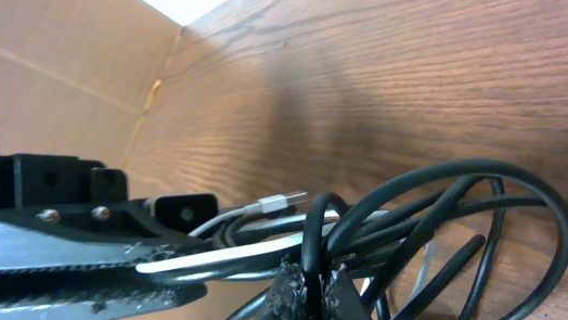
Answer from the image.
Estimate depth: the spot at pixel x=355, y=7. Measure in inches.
Its depth is about 13.1in.
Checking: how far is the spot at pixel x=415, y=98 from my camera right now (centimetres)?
About 23.9cm.
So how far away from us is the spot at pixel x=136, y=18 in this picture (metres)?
Maybe 0.724m.
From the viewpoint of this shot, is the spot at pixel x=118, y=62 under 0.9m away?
Yes.
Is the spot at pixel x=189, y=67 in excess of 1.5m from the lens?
No.
